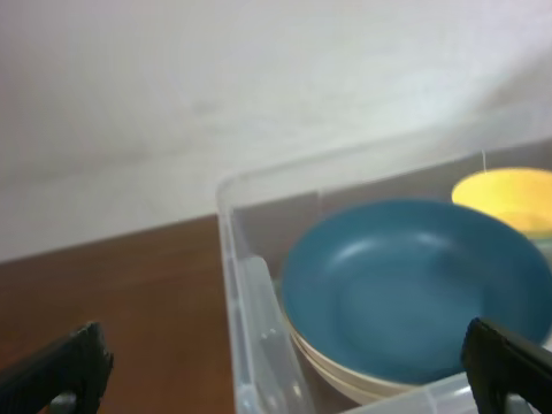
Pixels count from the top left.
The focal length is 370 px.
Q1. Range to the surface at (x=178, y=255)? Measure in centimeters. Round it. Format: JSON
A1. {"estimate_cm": 53}

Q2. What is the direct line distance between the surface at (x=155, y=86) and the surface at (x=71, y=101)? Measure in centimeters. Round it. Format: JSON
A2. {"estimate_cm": 12}

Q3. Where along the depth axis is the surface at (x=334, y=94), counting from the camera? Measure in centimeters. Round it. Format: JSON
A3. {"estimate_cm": 56}

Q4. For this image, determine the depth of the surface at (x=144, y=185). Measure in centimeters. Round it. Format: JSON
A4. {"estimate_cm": 60}

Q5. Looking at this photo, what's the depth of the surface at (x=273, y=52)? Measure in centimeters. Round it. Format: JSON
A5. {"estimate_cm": 53}

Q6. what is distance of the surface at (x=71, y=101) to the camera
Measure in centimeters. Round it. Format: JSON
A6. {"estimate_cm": 54}

